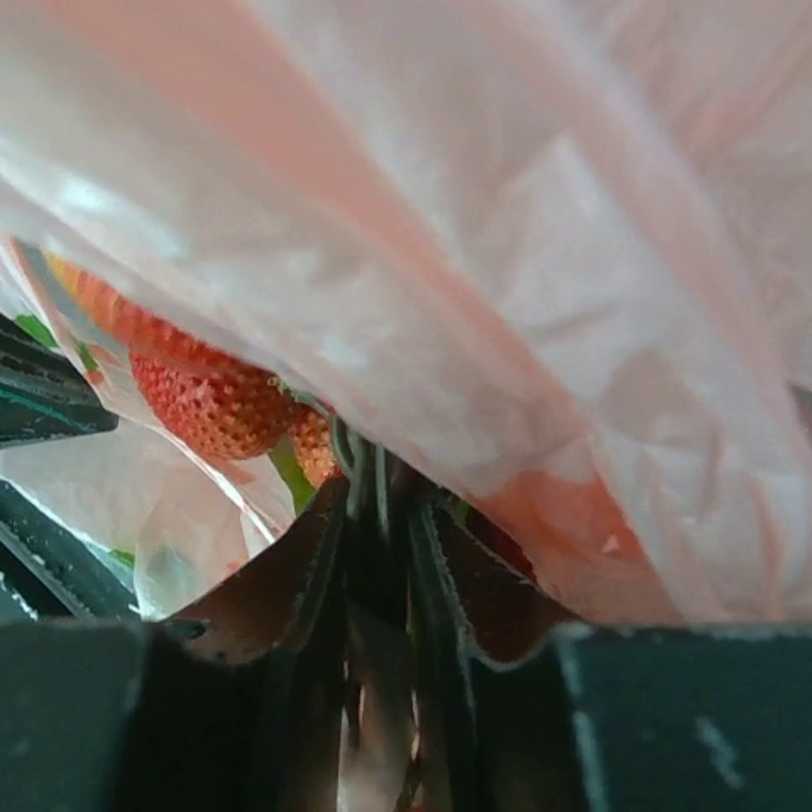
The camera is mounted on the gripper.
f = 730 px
> If the red strawberry at (x=227, y=410) were slid sideways to the nearer side edge of the photo, which edge would it reach, left or right?
Left.
> Would pulling the red strawberry at (x=227, y=410) to the left bring it closer to the centre of the photo?
No.
> Say someone nudges the plastic bag at (x=545, y=219) straight away from the middle of the picture. Would it slide left or right?
Right.
